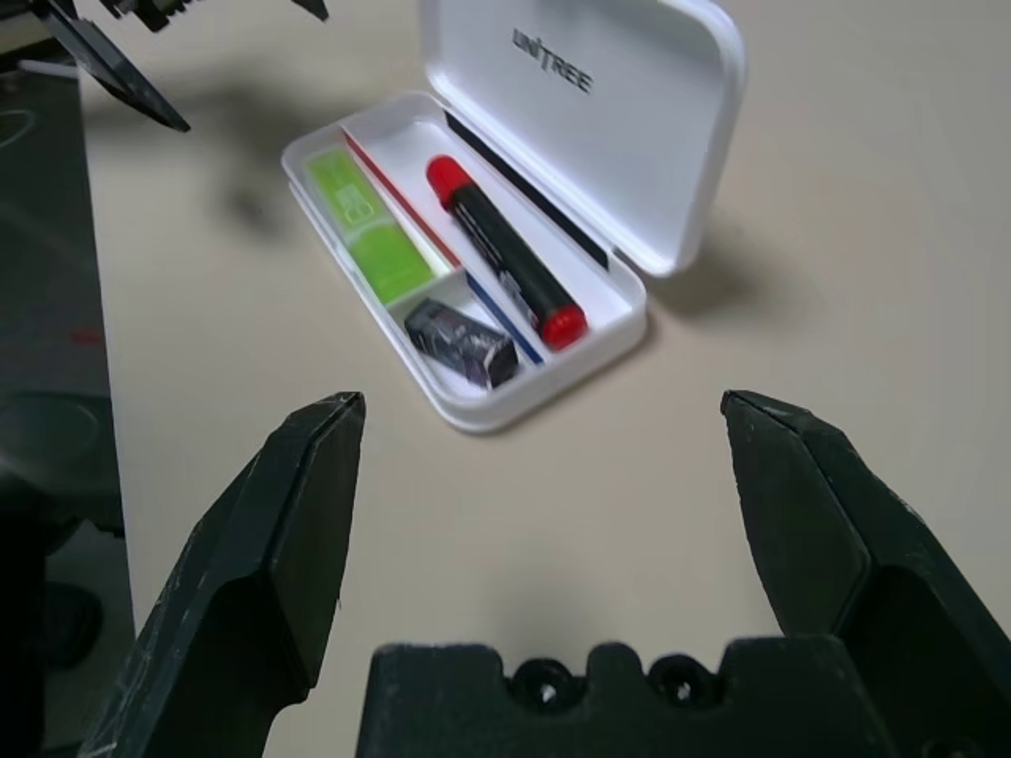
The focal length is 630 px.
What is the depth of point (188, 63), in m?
0.410
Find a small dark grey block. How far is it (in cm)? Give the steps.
Position in the image: (460, 341)
Edges: (448, 366), (476, 321)
Apparent size = √((476 − 448)² + (366 − 321)²) = 53 px
True size ≈ 1.9 cm
Distance from the camera = focal length × true size / apparent size = 630 × 1.9 / 53 = 22.6 cm
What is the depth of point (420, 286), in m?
0.239
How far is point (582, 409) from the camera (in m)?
0.214
